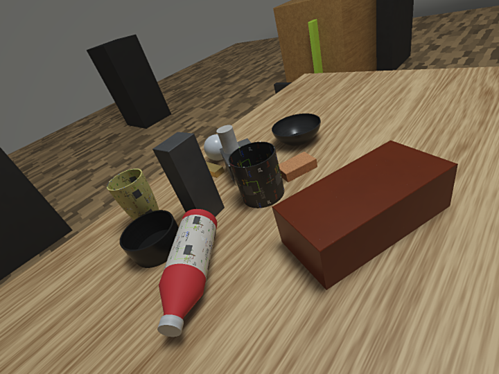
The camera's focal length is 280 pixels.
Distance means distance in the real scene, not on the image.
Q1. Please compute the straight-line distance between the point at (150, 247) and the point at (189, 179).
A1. 13.0 cm

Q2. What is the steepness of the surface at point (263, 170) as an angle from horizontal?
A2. 90 degrees

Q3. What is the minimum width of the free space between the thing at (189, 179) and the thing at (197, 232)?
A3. 1.9 cm

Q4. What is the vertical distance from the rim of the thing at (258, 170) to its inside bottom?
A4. 9.3 cm

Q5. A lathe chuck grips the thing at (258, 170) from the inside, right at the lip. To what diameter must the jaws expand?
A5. 8.7 cm

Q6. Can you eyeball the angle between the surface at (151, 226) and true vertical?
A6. 5 degrees

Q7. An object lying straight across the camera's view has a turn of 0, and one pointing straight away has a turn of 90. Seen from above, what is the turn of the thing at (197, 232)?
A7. 87 degrees

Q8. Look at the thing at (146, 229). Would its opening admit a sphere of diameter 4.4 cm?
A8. yes

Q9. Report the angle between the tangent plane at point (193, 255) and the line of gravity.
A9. 50 degrees

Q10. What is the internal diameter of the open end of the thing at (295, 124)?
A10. 11.7 cm

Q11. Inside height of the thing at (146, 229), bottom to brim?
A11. 4.7 cm

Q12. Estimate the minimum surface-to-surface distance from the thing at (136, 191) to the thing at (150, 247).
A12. 1.5 cm

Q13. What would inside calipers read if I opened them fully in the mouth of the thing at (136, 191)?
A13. 6.6 cm

